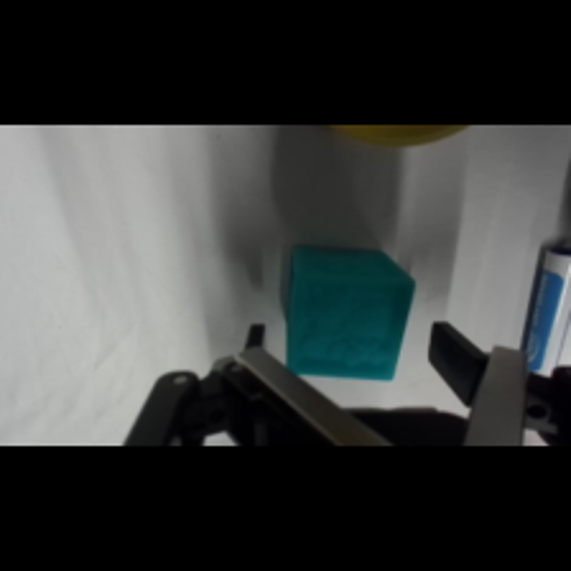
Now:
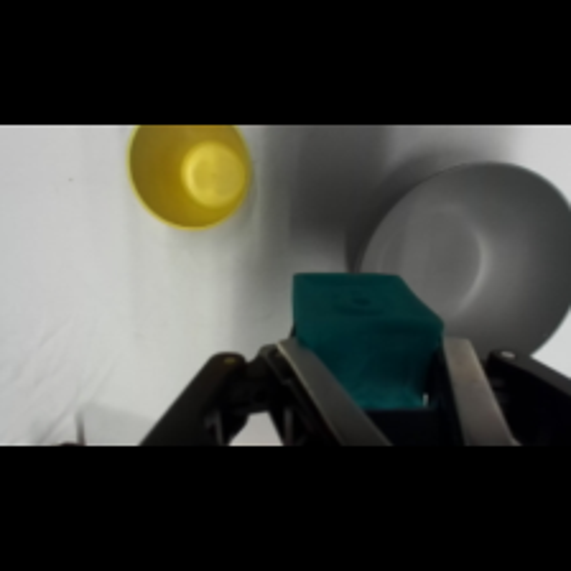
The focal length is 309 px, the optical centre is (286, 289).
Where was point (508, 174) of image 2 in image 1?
out of view
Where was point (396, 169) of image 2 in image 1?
out of view
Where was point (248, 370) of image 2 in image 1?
on the gripper
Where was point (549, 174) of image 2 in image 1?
out of view
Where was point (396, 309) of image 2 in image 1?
on the gripper
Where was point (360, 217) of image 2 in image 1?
out of view
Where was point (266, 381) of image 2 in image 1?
on the gripper
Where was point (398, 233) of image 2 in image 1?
out of view
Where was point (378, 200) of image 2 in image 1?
out of view
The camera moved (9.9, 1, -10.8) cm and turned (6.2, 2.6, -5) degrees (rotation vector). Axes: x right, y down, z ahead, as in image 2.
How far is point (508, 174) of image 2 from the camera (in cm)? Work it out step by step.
Same point in image 1: out of view, so can't triangulate
Depth by eye ≈ 23.3 cm
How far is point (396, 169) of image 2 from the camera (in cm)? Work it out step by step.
Same point in image 1: out of view, so can't triangulate
Depth by eye ≈ 27.5 cm
